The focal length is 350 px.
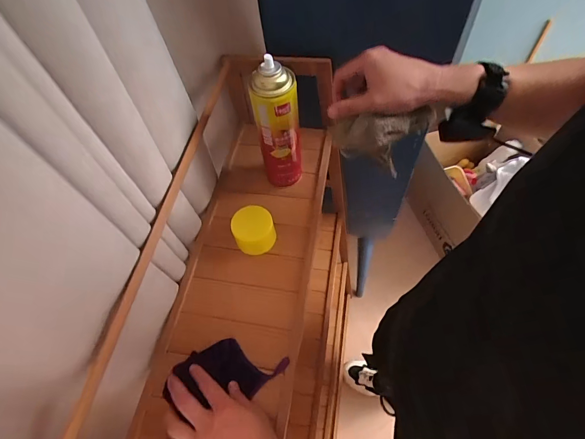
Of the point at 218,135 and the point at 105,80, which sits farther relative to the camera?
the point at 218,135

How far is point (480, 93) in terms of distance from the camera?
1.421ft

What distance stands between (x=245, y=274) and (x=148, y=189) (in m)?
0.213

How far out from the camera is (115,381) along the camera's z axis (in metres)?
0.524

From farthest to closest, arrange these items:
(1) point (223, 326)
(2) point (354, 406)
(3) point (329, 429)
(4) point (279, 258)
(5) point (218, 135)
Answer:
(2) point (354, 406) → (3) point (329, 429) → (5) point (218, 135) → (4) point (279, 258) → (1) point (223, 326)

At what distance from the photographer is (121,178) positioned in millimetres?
372

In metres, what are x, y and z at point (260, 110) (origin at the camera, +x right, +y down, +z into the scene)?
(-0.046, -0.157, 0.501)

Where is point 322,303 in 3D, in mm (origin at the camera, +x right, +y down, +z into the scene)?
(77, 212, 878)

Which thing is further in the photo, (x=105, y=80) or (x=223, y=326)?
(x=223, y=326)

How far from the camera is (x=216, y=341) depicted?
0.522m

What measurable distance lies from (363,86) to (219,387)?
1.451 feet

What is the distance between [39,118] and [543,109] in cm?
53.7

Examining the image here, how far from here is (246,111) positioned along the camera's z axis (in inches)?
27.52

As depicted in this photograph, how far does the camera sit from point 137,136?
15.37 inches

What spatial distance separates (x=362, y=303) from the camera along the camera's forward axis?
1.580 m

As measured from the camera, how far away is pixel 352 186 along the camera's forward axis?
33.95 inches

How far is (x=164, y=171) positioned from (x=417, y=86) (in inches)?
13.61

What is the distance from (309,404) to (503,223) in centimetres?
61.6

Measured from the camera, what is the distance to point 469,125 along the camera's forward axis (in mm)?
464

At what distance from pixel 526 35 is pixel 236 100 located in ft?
4.749

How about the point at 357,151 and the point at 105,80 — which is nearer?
the point at 105,80

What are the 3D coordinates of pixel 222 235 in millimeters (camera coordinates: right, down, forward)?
(-125, 29, 614)

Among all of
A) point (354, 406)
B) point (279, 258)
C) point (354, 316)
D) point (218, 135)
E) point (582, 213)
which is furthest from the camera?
point (354, 316)
